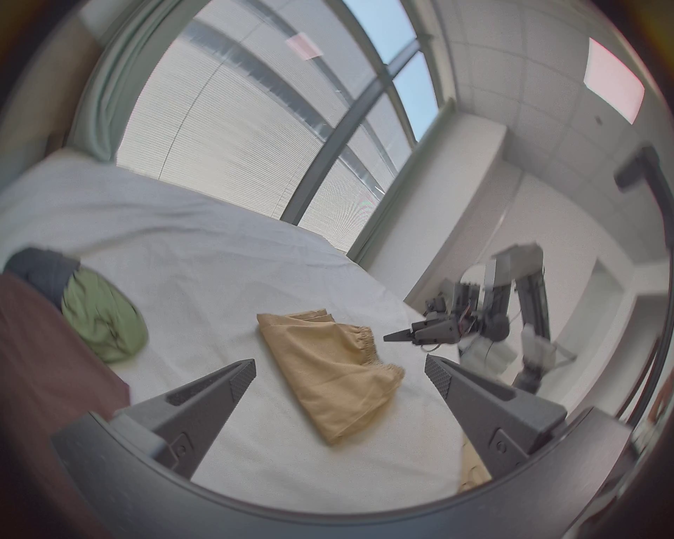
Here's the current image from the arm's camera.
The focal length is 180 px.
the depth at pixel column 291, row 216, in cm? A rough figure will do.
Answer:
147 centimetres, roughly.
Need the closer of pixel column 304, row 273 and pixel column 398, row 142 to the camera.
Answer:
I'd say pixel column 304, row 273.
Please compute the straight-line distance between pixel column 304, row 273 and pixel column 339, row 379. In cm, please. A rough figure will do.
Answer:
It's about 47 centimetres.
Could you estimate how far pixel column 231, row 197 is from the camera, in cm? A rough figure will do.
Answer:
Roughly 109 centimetres.
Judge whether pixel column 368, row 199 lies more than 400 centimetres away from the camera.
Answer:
No.
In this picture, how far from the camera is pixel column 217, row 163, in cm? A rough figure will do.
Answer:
89 centimetres from the camera.
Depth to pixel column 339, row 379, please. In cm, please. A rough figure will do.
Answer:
About 25 centimetres from the camera.
